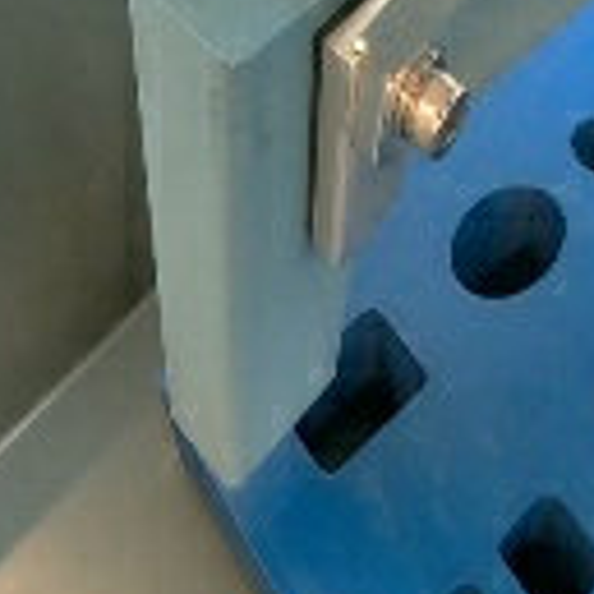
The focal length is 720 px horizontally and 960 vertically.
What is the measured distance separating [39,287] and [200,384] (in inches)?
5.65

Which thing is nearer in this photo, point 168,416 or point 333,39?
point 333,39

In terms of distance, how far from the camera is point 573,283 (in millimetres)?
245

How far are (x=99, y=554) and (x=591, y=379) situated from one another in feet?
0.579

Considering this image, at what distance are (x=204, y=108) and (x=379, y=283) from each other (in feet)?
0.478

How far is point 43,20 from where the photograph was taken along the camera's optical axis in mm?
248

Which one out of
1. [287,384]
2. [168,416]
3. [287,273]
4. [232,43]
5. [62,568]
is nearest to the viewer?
[232,43]

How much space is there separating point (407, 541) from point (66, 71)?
171mm

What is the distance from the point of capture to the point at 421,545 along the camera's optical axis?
0.208m

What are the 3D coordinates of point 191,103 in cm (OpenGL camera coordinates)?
(-1.7, 2.3, -11.3)

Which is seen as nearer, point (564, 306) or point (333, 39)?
point (333, 39)

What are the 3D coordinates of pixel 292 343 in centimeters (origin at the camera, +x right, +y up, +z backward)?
(-0.1, -0.8, -15.8)

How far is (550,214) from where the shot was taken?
0.266 meters

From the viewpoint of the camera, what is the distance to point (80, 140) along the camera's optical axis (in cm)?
27.0

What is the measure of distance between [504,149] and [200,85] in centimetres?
18.9

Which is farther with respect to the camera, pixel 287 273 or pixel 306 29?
pixel 287 273

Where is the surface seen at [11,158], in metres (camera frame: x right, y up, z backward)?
(-0.103, 0.038, -0.254)

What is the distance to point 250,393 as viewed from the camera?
6.14 inches

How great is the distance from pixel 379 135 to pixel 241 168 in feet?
0.074

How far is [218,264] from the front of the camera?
0.130m

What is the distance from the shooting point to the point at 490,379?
0.758 ft

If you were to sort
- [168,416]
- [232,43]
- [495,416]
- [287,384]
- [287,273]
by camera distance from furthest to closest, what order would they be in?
1. [168,416]
2. [495,416]
3. [287,384]
4. [287,273]
5. [232,43]

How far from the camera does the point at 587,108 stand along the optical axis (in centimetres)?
28.0
